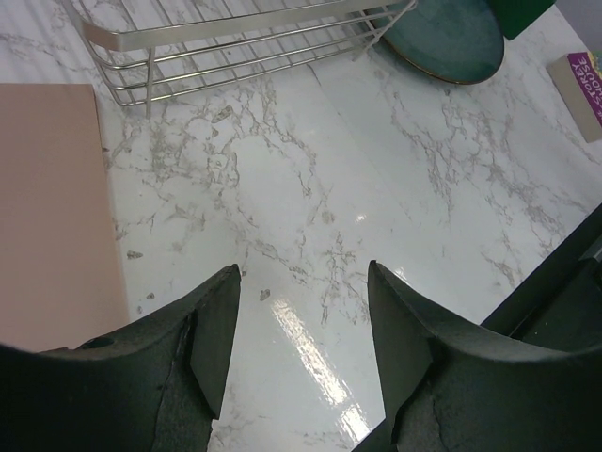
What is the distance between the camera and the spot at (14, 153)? The depth is 25.0 cm.
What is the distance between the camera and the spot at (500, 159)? The depth is 44.8 cm.
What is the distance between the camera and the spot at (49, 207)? The depth is 25.1 cm.
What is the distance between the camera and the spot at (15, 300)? The depth is 23.4 cm.
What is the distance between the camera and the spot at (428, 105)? The depth is 43.3 cm.
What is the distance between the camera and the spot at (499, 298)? The depth is 38.2 cm.
